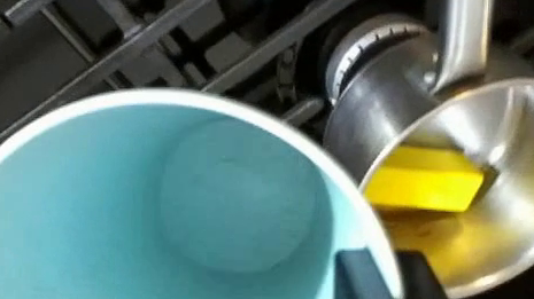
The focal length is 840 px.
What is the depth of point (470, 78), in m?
0.407
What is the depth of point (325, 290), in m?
0.230
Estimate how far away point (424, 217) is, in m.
0.527
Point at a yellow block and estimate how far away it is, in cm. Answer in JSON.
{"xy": [426, 180], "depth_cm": 49.8}
